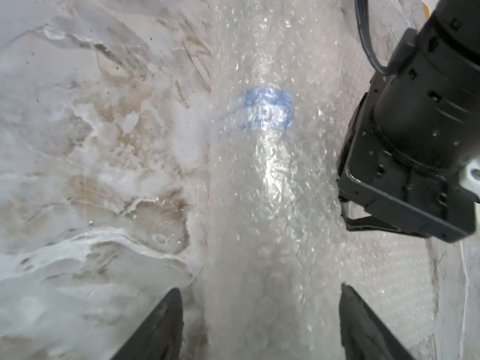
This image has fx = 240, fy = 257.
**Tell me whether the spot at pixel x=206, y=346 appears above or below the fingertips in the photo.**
In the photo, the spot at pixel x=206, y=346 is below the fingertips.

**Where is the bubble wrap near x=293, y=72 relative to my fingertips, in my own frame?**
To get to the bubble wrap: 18 mm to the right, 67 mm up and 98 mm forward.

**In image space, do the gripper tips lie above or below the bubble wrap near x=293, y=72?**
In the photo, the gripper tips are below the bubble wrap near x=293, y=72.

